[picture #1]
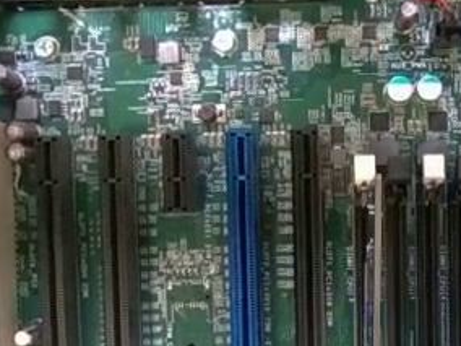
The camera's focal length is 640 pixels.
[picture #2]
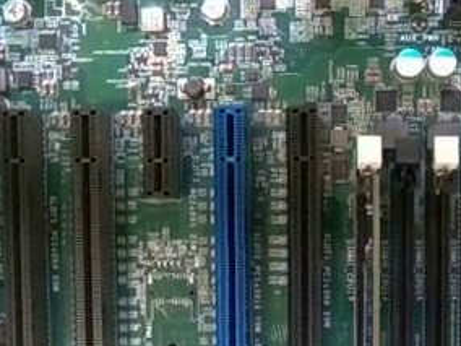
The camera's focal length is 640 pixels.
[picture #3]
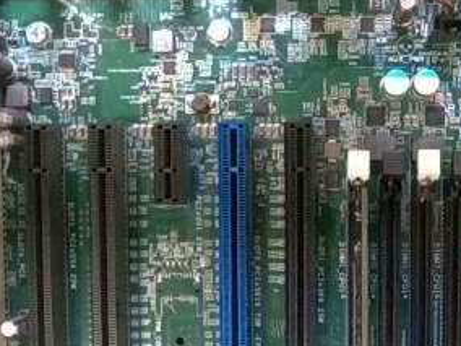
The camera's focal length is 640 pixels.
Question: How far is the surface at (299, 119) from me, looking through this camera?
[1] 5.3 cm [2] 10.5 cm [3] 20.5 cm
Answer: [3] 20.5 cm

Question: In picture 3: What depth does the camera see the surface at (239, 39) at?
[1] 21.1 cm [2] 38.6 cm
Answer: [1] 21.1 cm

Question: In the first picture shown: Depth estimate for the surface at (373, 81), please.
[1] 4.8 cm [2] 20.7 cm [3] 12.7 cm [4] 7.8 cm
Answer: [2] 20.7 cm

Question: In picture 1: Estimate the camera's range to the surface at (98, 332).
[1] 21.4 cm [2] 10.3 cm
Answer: [1] 21.4 cm

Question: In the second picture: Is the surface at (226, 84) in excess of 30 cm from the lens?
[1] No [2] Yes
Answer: [1] No

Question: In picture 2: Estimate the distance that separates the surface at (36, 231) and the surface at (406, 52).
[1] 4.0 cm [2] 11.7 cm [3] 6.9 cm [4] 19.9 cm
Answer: [2] 11.7 cm

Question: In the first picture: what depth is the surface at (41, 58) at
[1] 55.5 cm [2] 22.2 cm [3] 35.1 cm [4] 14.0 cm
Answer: [2] 22.2 cm

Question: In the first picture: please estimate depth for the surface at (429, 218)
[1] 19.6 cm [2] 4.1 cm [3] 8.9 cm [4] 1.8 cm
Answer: [1] 19.6 cm

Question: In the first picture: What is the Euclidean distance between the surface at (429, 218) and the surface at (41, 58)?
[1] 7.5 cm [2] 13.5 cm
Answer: [2] 13.5 cm

